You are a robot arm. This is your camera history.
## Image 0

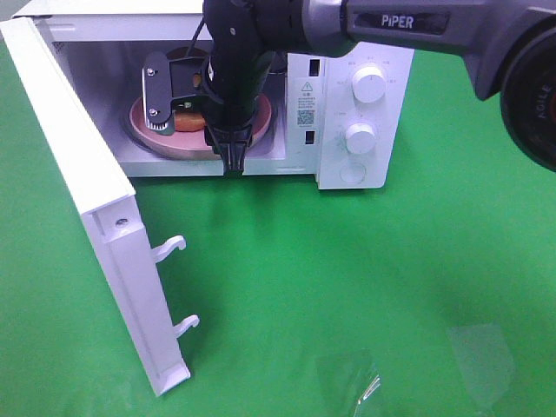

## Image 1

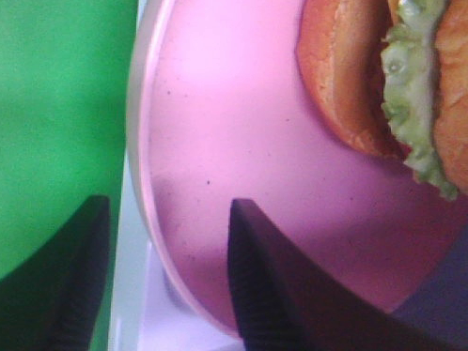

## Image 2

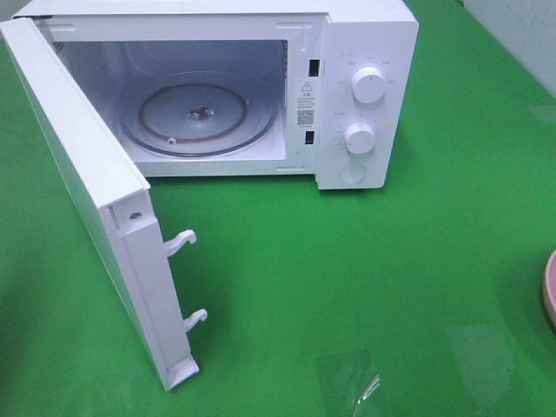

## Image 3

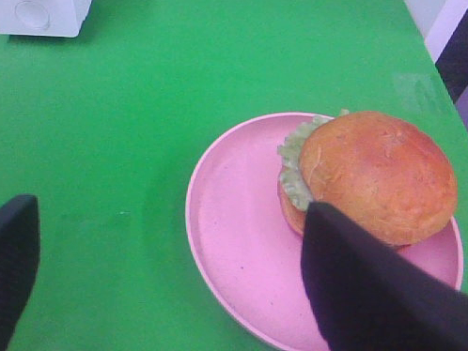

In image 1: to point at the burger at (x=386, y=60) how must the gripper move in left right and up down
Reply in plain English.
71 millimeters to the right and 31 millimeters up.
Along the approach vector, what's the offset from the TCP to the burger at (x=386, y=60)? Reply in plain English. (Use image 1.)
The burger at (x=386, y=60) is 49 millimeters ahead.
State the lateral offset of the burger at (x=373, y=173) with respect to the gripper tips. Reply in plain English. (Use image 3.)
Around 134 millimeters to the right.
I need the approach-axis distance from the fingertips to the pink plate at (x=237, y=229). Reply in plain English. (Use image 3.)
Around 218 millimeters forward.
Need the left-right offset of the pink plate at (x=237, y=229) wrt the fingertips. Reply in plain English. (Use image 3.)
Probably 54 millimeters to the right.
